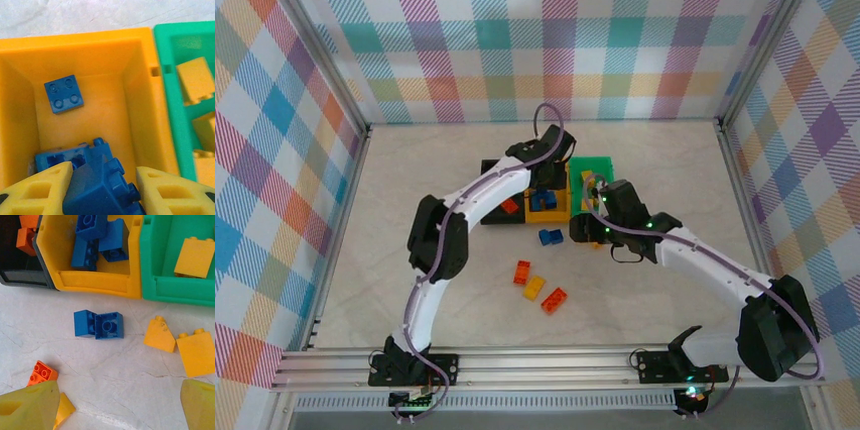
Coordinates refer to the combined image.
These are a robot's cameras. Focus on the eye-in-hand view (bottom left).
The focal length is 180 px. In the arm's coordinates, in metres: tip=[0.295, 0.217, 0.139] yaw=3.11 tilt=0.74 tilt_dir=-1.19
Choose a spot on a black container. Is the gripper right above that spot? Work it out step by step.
Black container: pixel (2, 264)
Where the gripper would land: (155, 372)
Error right in the picture ≈ -0.223 m
Error up in the picture ≈ 0.165 m
Picture right, in the arm's axes = (cos(yaw), sin(yaw)) = (cos(3.11), sin(3.11)) = (-1.000, 0.032)
Picture up, in the arm's axes = (-sin(yaw), cos(yaw)) = (-0.032, -1.000)
Move = error right × picture right + error up × picture up = -0.223 × (-1.000, 0.032) + 0.165 × (-0.032, -1.000) = (0.218, -0.172) m
Target = tip + move = (0.295, 0.217) + (0.218, -0.172) = (0.513, 0.045) m
Distance to move = √(0.218² + (-0.172)²) = 0.278 m
Lined up (within 0.02 m)? 0.278 ≥ 0.02, so no
